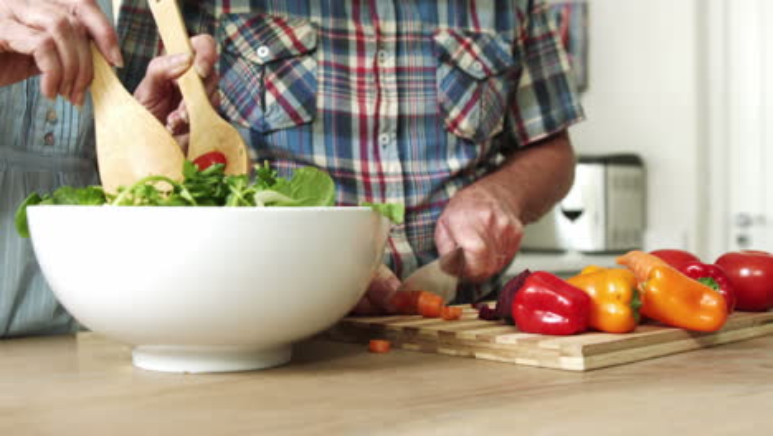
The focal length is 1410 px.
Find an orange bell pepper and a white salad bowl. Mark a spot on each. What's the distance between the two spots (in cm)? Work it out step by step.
Orange bell pepper: at (674, 294), depth ~ 118.6 cm
White salad bowl: at (207, 276), depth ~ 99.7 cm
Difference in the image plane ~ 36.9 cm
Depth difference = 118.6 - 99.7 = 18.9 cm
Distance = sqrt(difference in the image plane**2 + depth difference**2) = sqrt(36.9**2 + 18.9**2) = 41.5 cm
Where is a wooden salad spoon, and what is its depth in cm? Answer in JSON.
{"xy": [128, 134], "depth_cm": 112.4}
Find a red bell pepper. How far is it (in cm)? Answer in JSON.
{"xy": [550, 306], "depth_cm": 114.2}
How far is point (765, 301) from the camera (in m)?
1.333
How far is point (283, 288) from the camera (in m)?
1.016
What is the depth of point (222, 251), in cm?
99.1
